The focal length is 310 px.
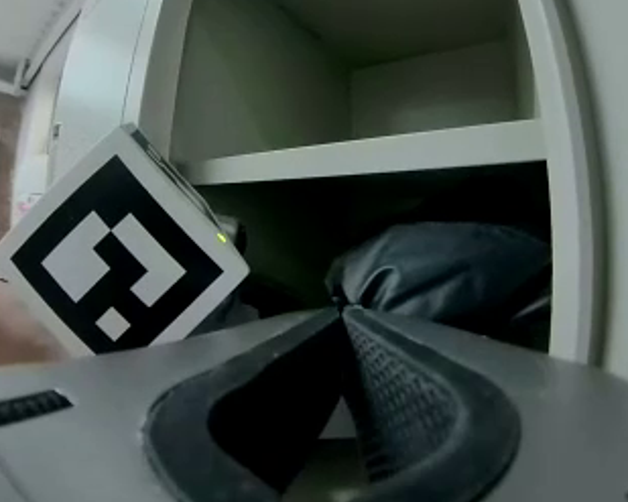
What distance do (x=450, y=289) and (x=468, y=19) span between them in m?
0.409

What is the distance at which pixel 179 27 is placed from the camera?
20.0cm

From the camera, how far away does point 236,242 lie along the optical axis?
6.41 inches

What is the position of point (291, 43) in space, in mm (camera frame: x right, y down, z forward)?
(-37, -283, 360)

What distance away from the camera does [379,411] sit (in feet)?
0.325

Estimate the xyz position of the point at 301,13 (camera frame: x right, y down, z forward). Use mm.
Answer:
(-23, -318, 333)

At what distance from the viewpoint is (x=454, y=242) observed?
0.161 metres

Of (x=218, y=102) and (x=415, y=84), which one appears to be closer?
(x=218, y=102)

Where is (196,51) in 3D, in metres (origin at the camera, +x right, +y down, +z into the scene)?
(-0.117, -0.180, 0.240)

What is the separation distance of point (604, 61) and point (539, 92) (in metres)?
0.024

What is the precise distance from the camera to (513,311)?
156mm

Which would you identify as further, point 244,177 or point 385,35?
point 385,35

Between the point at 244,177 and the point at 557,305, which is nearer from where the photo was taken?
the point at 557,305

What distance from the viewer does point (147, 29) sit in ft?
0.637

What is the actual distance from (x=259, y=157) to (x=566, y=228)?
18.3cm

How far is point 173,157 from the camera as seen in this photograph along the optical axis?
0.244 m

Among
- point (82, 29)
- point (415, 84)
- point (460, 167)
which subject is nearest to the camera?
point (460, 167)

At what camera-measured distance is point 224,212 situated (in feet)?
0.950

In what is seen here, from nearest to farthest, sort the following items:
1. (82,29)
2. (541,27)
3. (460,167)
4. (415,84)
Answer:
(541,27)
(460,167)
(82,29)
(415,84)

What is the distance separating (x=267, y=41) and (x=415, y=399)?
0.387 meters

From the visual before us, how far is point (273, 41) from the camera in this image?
32.8cm

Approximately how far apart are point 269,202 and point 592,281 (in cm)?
31.0

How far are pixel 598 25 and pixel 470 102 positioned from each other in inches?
17.06
